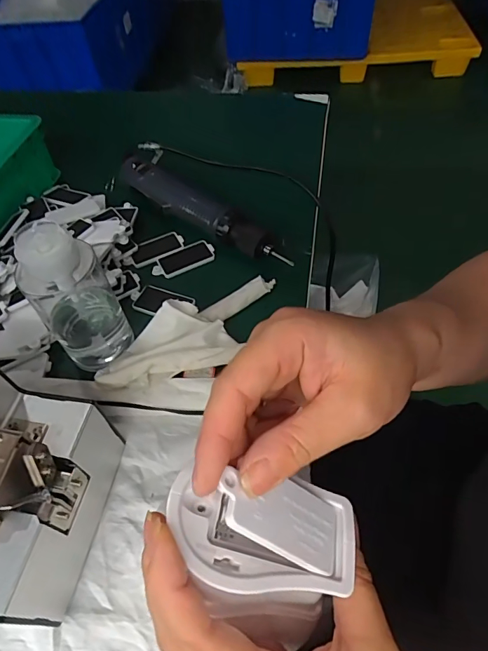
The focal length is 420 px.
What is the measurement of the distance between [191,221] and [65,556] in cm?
34.2

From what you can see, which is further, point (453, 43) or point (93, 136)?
point (453, 43)

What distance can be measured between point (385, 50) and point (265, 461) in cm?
225.4

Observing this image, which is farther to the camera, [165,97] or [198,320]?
[165,97]

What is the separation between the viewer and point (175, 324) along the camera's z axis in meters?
0.383

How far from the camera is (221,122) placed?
2.464 ft

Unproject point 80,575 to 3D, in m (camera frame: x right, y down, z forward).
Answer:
(-0.115, 0.176, 0.297)

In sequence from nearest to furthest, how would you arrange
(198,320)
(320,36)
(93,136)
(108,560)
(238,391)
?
(238,391)
(108,560)
(198,320)
(93,136)
(320,36)

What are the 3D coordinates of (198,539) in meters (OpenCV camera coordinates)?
(-0.020, 0.093, 0.185)

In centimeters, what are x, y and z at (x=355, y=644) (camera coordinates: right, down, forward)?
(4.7, 13.5, 17.9)

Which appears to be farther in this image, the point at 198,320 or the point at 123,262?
the point at 123,262

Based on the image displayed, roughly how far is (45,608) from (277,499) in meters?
0.204

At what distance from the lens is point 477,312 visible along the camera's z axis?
0.921ft

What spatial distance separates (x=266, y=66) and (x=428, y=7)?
1.037 meters

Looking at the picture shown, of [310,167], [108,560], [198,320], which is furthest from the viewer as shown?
[310,167]

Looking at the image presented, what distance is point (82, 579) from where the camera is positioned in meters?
0.296

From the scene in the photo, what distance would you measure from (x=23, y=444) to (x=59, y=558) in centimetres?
9.9

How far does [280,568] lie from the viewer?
0.611ft

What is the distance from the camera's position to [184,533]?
7.24 inches

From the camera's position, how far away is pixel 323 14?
177.0 cm

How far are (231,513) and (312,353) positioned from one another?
7.5 cm

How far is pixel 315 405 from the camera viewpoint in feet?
0.617

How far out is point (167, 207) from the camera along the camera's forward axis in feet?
1.608
